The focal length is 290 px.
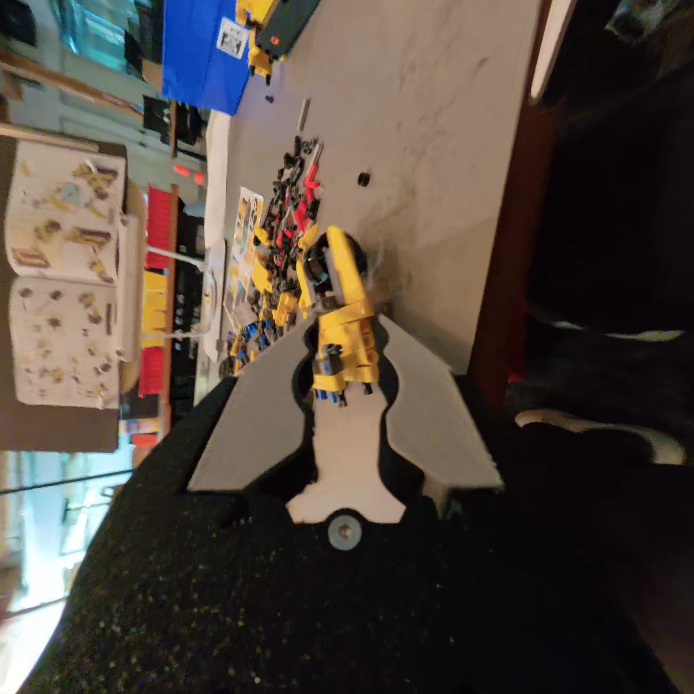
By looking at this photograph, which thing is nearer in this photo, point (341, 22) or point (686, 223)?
point (686, 223)

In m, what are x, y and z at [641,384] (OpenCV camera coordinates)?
(0.495, 0.062, 0.489)

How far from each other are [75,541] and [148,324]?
573.2 cm

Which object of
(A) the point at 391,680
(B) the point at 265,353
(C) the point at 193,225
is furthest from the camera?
(C) the point at 193,225

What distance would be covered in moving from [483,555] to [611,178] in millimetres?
183

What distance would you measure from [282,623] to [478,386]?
0.333ft

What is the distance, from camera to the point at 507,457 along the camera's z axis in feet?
0.23

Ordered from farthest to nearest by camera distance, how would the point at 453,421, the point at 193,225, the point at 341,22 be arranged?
the point at 193,225 > the point at 341,22 > the point at 453,421

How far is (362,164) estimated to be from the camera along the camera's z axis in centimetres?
17.9

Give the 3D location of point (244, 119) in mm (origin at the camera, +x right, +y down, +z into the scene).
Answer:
(-152, -338, 431)

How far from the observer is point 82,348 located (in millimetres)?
426

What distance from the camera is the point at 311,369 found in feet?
0.35

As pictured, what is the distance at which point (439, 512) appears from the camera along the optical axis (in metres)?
0.07

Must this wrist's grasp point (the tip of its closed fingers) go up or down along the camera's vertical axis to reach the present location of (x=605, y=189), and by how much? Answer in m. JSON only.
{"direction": "up", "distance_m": 0.063}

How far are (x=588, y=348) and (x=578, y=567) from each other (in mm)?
646

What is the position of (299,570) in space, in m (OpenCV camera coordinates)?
(-0.008, 0.036, 0.047)

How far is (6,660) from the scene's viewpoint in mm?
4146

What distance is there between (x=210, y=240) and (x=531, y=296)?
0.68m

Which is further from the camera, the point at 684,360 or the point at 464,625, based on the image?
the point at 684,360

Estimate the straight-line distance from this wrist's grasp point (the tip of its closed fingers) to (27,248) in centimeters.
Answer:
50.9

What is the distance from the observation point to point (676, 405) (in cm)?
45.0

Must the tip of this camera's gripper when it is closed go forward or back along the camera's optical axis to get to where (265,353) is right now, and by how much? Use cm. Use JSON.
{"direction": "back", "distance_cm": 4.8}

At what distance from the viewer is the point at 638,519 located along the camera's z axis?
0.570ft

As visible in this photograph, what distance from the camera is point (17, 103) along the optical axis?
172.98 inches

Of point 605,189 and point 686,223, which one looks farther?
point 605,189

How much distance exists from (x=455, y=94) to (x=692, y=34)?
1.655 ft

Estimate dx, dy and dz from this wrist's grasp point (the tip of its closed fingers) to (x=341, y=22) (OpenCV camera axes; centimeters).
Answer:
(-0.4, -21.3, 5.2)
